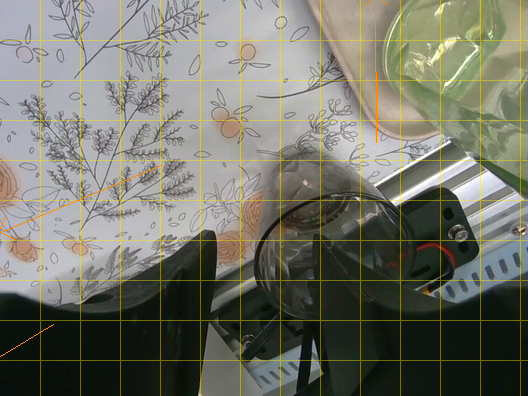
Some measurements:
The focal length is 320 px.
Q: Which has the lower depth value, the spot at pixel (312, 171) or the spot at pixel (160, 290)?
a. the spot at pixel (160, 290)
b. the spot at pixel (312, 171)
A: a.
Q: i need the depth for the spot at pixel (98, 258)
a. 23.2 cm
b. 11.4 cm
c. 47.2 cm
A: a.
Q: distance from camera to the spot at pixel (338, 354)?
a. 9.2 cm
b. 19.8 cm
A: a.
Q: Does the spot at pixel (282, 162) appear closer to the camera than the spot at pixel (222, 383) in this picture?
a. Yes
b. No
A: a.
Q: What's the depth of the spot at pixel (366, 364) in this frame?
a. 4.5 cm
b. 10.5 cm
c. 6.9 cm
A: c.
